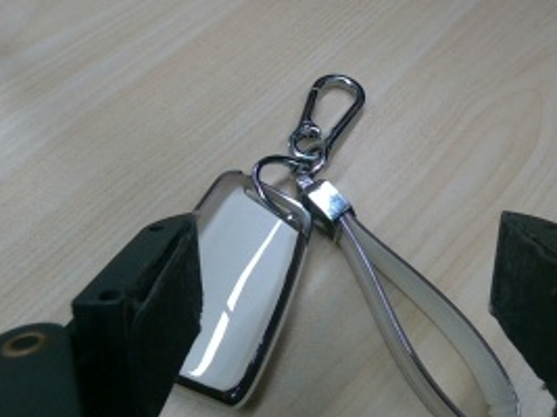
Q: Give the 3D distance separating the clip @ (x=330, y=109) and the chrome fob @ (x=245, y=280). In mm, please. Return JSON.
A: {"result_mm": 80}
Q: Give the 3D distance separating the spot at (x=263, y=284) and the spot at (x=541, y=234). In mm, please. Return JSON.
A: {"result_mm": 79}
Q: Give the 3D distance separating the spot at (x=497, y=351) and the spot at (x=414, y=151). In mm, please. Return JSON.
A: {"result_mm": 76}
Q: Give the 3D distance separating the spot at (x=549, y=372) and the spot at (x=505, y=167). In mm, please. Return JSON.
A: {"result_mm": 105}
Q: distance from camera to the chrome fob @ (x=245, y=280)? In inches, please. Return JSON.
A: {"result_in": 5.4}
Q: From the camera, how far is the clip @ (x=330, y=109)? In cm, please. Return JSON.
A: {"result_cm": 17.9}
